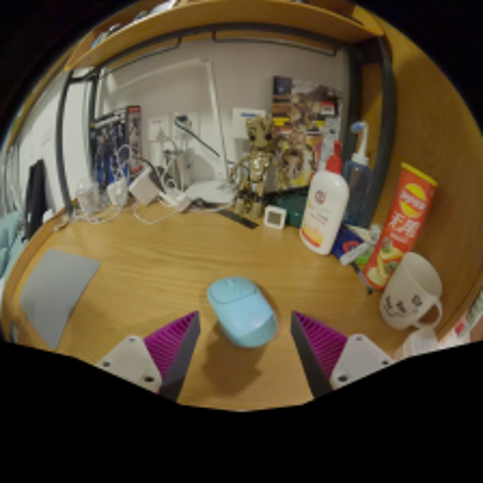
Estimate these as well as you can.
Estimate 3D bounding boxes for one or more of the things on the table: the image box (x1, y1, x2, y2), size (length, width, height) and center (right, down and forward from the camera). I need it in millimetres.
light blue computer mouse: [207, 276, 276, 347], [96, 58, 33], [-1, 85, 214] mm

